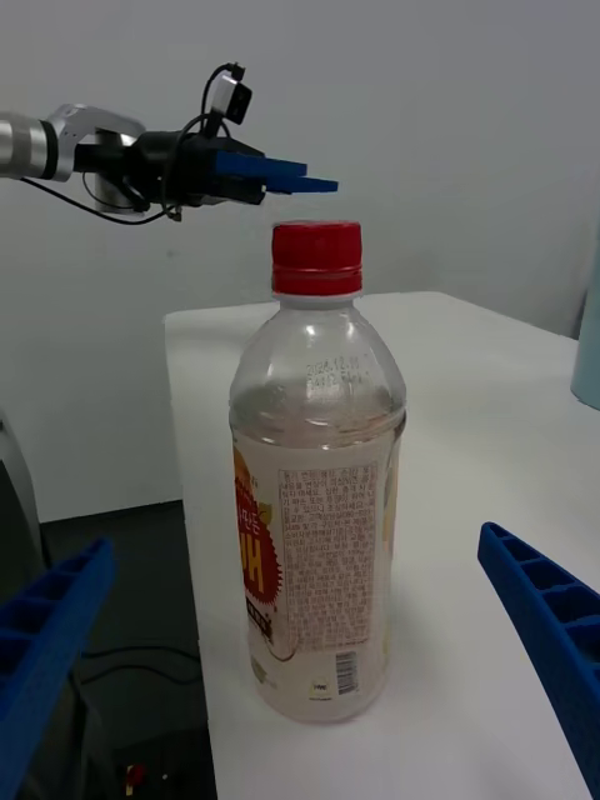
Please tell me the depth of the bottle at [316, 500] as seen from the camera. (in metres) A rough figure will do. 0.17 metres
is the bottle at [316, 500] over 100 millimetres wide no
